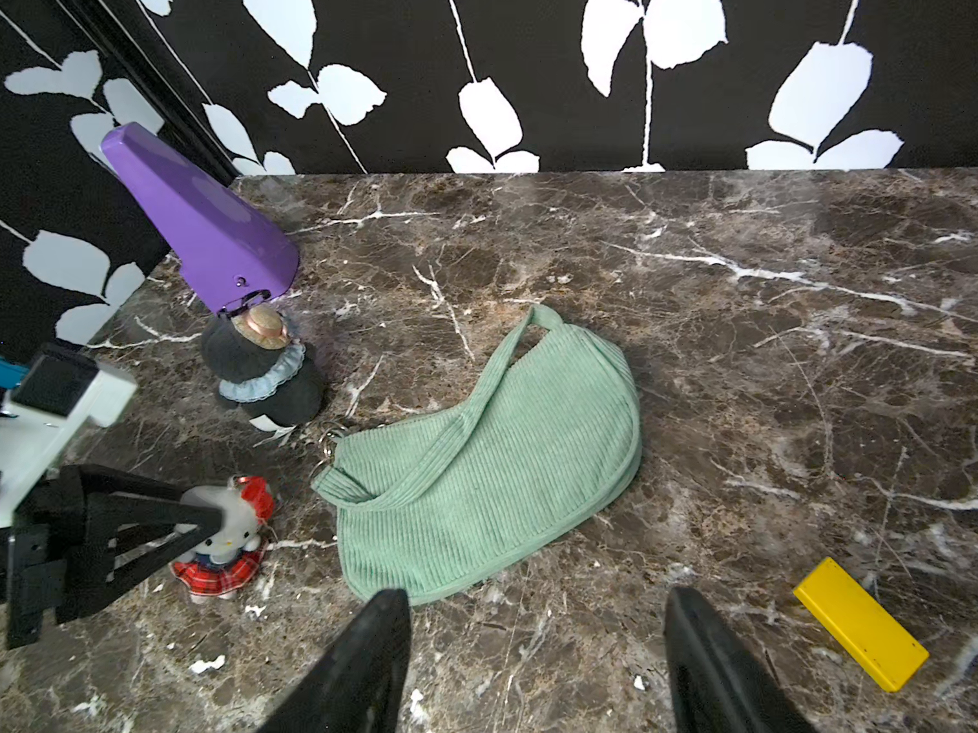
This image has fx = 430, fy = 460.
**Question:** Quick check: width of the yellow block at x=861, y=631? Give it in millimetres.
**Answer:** 31

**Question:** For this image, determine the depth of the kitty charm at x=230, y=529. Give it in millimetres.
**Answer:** 329

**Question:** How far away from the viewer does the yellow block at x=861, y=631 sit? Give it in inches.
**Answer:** 9.7

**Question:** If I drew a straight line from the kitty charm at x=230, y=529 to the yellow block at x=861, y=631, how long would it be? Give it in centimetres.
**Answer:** 42.4

